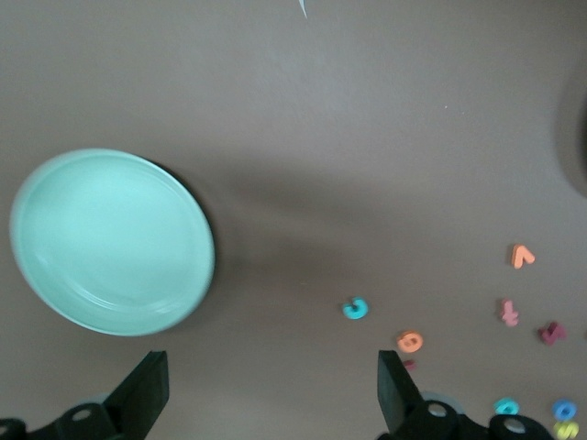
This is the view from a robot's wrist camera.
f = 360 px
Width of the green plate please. I'd put it at 0.220 m.
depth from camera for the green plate About 0.380 m from the camera.
